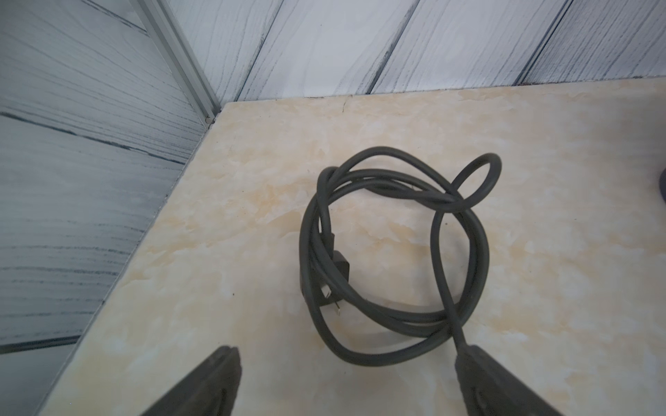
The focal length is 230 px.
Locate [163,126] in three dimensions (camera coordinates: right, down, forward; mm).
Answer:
(-246, -121, 323)

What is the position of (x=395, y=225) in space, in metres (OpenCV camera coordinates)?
(0.050, 0.006, 0.212)

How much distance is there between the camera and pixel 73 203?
0.751 feet

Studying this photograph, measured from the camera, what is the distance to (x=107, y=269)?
0.256m

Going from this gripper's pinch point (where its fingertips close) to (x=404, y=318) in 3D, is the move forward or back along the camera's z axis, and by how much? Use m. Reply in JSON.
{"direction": "forward", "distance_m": 0.065}

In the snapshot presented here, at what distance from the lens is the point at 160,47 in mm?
300

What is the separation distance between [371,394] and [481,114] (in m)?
0.314

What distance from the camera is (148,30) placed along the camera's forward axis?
283mm

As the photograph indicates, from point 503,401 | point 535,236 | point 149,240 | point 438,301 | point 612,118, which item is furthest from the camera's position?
point 612,118

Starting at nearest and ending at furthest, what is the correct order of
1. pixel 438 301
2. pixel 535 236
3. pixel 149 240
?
pixel 438 301 < pixel 535 236 < pixel 149 240

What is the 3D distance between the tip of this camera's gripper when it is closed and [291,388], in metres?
0.086

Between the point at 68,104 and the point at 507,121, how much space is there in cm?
47.3

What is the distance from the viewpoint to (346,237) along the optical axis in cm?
21.0

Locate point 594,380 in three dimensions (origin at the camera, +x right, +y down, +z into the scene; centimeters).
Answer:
(15.7, 9.3, 14.3)

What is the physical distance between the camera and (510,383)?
7.0cm

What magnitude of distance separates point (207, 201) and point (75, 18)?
0.669 feet

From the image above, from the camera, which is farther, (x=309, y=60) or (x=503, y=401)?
(x=309, y=60)

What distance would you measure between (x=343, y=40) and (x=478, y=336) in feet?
1.134

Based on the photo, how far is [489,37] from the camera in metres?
0.299

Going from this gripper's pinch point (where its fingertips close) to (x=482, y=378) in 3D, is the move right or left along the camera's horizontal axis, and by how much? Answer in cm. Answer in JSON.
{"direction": "right", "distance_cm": 4.6}

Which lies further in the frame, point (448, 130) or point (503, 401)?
point (448, 130)

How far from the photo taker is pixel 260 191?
0.252 m

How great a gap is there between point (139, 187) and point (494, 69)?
0.492 meters

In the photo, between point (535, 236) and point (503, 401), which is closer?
point (503, 401)

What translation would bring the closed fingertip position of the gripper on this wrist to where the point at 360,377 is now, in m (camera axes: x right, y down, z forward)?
(0.013, 0.048, 0.058)

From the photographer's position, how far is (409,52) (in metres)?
0.315

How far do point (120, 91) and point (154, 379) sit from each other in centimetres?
29.6
